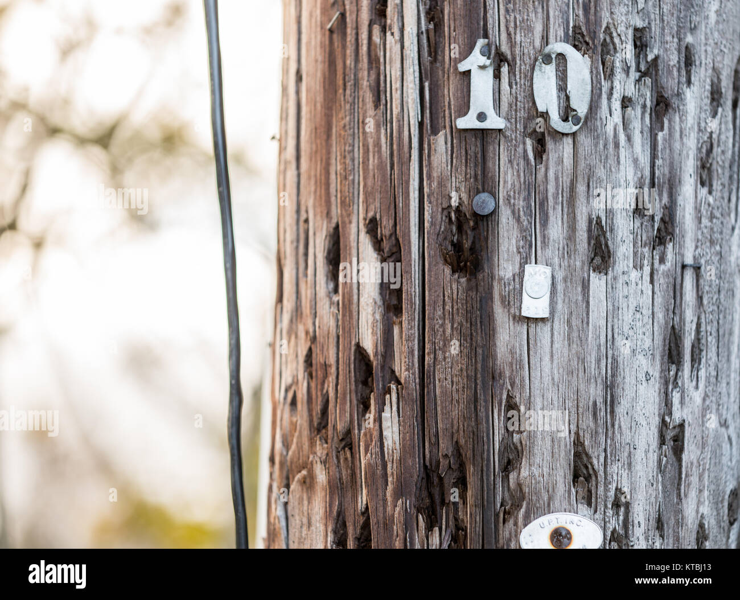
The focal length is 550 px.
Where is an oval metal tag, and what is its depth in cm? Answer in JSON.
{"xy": [561, 533], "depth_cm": 26.9}
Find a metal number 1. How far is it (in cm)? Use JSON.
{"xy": [480, 90], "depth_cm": 27.0}
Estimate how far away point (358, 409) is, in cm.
29.1
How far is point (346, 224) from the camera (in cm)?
30.2
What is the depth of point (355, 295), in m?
0.29
